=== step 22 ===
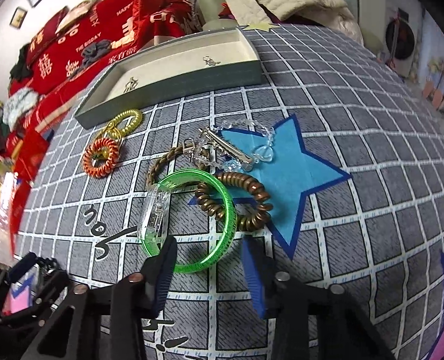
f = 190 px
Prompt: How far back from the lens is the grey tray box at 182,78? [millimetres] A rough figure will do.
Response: About 207 mm.

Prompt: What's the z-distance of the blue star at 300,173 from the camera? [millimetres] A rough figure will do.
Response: Roughly 147 mm.

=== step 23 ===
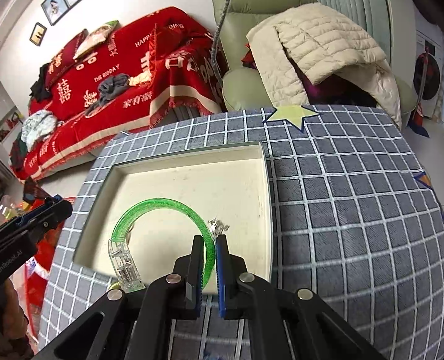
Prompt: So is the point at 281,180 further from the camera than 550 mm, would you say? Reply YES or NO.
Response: NO.

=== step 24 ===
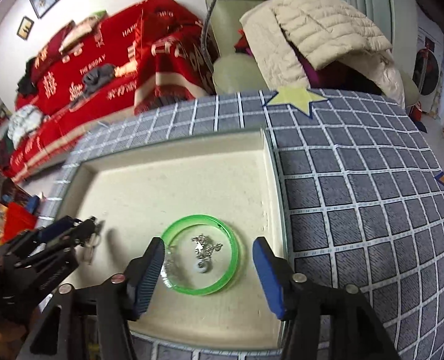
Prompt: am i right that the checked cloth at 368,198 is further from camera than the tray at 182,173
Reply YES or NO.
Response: NO.

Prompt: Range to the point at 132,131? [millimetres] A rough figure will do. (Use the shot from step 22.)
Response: I'd estimate 217 mm.

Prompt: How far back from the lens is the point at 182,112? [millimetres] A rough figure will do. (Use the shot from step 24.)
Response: It's roughly 320 mm from the lens.

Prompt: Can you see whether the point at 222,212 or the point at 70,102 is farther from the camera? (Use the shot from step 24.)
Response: The farther one is the point at 70,102.

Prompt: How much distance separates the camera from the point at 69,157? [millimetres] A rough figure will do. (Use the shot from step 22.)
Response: The depth is 229 mm.

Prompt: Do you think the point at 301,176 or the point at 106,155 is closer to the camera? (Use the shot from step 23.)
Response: The point at 301,176, it seems.

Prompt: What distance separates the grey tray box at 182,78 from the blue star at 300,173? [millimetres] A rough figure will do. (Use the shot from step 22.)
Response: roughly 174 mm

